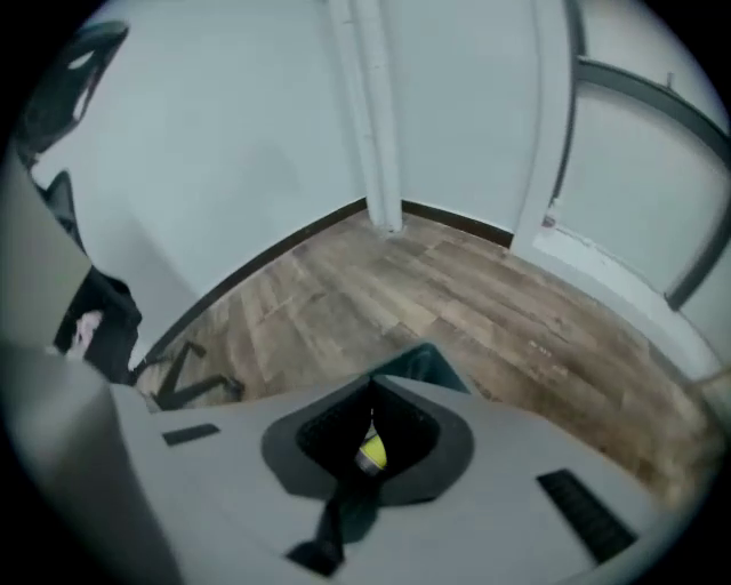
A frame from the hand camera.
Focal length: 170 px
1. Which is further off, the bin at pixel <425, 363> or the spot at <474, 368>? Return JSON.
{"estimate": "spot at <474, 368>"}
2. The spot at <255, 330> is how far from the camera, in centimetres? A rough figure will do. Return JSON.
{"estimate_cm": 64}
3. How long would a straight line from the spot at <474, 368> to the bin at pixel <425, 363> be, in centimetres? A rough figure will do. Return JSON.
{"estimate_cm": 30}
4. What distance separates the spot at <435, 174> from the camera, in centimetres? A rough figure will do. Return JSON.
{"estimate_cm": 77}
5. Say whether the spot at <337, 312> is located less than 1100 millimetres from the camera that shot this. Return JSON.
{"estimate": true}
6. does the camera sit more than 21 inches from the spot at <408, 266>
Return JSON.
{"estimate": true}
